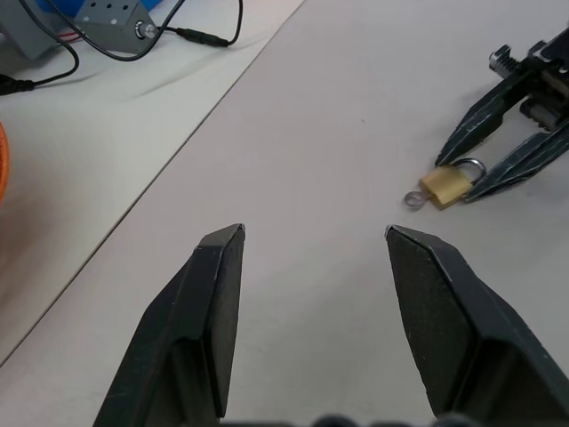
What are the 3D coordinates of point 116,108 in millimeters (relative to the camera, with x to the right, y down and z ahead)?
(-142, -91, 296)

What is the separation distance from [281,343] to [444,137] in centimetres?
17.5

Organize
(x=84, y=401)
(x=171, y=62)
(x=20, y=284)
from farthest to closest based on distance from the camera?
(x=171, y=62) > (x=20, y=284) > (x=84, y=401)

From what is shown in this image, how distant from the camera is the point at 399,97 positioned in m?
0.27

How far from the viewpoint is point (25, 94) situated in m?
0.32

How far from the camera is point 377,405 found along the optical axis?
0.15 m

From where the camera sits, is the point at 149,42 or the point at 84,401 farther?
the point at 149,42

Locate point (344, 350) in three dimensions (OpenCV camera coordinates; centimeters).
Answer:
(2.9, 6.5, 16.9)

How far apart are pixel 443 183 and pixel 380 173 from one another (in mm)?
39

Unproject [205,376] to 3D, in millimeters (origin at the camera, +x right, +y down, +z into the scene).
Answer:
(-15, 30, 65)

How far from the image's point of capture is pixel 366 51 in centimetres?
31.2

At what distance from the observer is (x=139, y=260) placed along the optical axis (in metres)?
0.21

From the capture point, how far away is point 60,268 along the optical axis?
21.1 cm

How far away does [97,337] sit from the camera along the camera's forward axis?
0.19 m

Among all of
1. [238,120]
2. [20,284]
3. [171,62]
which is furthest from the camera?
[171,62]

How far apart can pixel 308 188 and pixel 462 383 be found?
17.3cm

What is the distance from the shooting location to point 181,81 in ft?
1.01

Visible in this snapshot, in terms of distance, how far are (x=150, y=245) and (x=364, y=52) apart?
244mm

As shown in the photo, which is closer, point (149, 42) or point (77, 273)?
point (77, 273)

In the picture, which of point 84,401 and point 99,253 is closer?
point 84,401

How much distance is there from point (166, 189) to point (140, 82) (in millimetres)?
134

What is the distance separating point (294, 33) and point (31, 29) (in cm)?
24.6

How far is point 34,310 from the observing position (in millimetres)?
196
